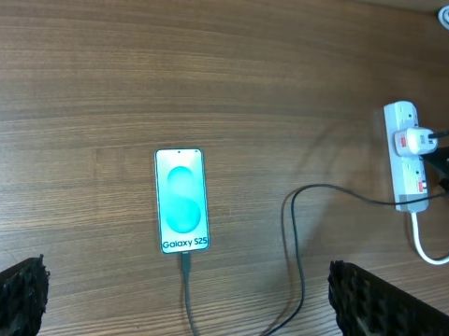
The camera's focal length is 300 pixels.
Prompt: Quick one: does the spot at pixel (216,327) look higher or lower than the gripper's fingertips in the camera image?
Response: The spot at pixel (216,327) is lower in the camera image.

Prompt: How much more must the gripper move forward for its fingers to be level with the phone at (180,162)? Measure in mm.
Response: It's 325 mm.

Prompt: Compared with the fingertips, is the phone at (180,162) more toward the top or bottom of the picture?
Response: The phone at (180,162) is closer to the top edge than the fingertips.

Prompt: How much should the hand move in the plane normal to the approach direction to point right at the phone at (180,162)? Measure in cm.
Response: You'd move 2.0 cm left and 11.2 cm down.

